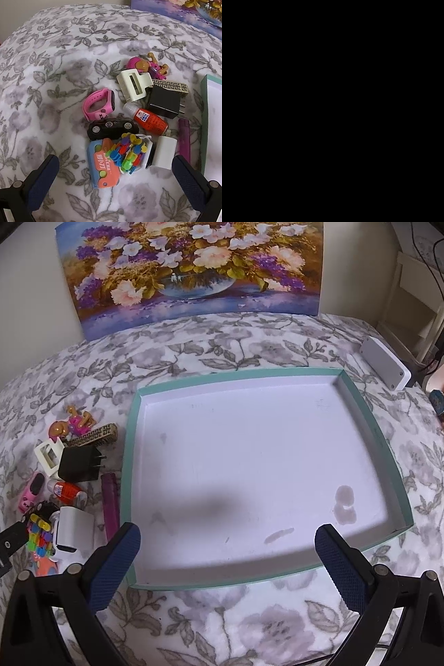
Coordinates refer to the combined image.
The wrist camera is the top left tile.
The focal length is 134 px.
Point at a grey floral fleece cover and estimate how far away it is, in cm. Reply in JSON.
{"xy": [50, 59], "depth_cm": 27.0}
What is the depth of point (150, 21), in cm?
33.1
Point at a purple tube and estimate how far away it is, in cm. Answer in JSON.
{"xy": [184, 140], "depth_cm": 19.4}
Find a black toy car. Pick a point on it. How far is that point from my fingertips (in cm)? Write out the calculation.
Where the fingertips would meet: pixel (114, 152), depth ≈ 13.1 cm
Black toy car: pixel (112, 128), depth ≈ 18.3 cm
Ahead = object depth - fingertip depth = 18.3 - 13.1 = 5.2 cm
Right of the fingertips ≈ -0.3 cm
Down from the fingertips ≈ -2.0 cm
Total distance = √(ahead² + right² + down²) = √(5.2² + (-0.3)² + (-2.0)²) = 5.6 cm
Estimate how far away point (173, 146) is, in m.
0.162
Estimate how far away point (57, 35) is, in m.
0.323
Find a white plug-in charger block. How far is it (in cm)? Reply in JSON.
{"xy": [165, 151], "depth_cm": 16.1}
